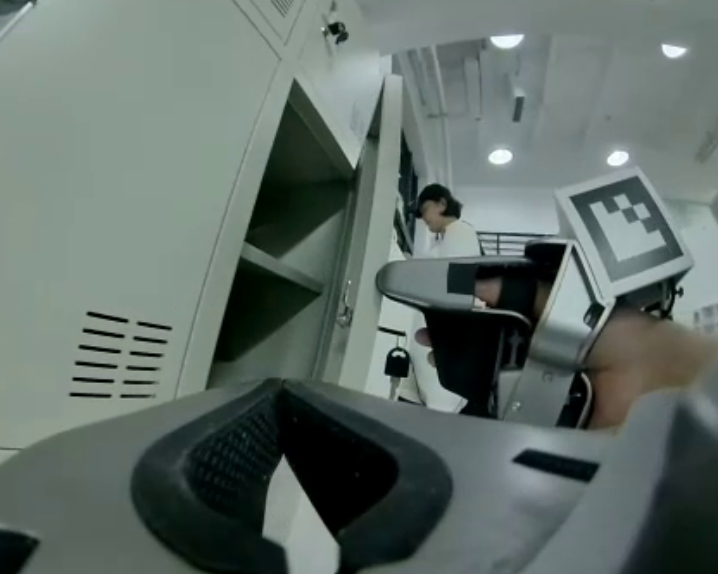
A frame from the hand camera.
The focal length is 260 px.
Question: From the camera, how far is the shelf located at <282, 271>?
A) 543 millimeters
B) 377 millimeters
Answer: B) 377 millimeters

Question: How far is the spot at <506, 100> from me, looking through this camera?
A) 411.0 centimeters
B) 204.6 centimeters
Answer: A) 411.0 centimeters

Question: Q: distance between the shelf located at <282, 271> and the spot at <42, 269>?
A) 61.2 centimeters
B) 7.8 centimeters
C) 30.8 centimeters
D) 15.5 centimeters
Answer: C) 30.8 centimeters

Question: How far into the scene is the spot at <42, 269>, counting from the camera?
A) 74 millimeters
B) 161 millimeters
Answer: A) 74 millimeters

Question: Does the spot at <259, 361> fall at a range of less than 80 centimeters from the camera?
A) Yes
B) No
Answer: A) Yes

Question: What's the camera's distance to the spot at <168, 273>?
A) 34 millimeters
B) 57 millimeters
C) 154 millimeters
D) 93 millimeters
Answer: C) 154 millimeters

